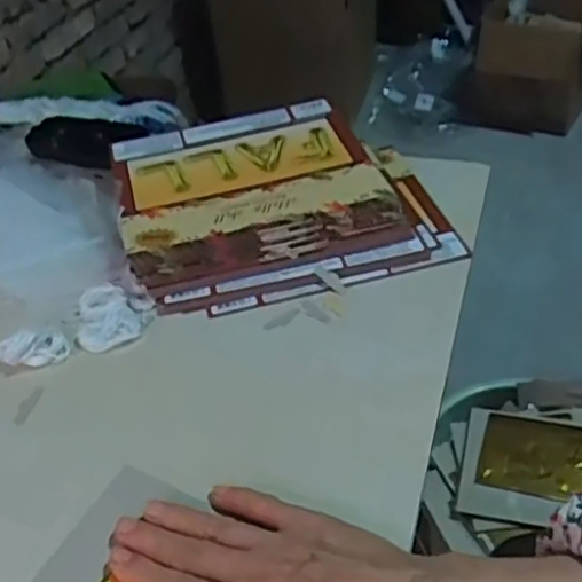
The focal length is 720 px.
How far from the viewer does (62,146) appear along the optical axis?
630 mm

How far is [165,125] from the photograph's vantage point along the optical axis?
1275 mm

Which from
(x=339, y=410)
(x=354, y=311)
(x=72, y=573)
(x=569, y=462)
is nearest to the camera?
(x=72, y=573)

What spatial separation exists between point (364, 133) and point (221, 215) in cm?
163.4

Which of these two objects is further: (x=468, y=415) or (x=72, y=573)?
(x=468, y=415)

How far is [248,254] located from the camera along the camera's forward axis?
49.4 centimetres

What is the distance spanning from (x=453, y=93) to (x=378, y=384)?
2.207 m

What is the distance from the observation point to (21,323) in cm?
48.6

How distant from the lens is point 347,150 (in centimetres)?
54.5

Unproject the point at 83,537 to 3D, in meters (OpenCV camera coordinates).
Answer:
(-0.111, 0.132, 0.377)

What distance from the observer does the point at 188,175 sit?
0.546 meters

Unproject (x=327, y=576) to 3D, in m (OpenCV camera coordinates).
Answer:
(0.016, 0.124, 0.307)

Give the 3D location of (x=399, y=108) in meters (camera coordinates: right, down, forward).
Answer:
(0.305, -0.515, 2.039)

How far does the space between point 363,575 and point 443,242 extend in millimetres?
282

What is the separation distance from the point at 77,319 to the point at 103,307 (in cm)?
2.0

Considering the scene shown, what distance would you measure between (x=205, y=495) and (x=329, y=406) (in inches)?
3.60

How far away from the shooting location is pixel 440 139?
2190 millimetres

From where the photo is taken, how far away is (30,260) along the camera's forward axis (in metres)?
0.503

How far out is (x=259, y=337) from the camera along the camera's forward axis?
18.43 inches

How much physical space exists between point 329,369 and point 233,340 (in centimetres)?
6.8

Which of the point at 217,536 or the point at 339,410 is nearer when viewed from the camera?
the point at 217,536

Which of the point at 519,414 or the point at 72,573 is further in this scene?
the point at 519,414

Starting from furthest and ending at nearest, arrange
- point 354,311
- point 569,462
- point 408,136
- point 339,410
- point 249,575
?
point 408,136
point 569,462
point 354,311
point 339,410
point 249,575
